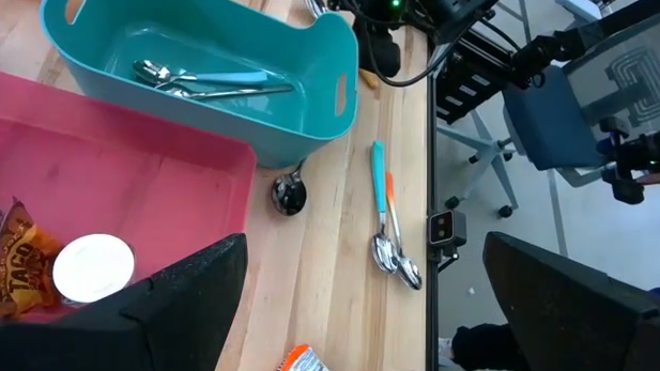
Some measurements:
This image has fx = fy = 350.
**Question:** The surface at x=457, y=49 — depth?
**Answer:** 72cm

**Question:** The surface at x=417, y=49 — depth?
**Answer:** 66cm

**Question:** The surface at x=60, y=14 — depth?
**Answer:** 28cm

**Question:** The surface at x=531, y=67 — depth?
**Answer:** 74cm

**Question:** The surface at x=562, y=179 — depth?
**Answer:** 222cm

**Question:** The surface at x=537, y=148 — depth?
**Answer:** 138cm

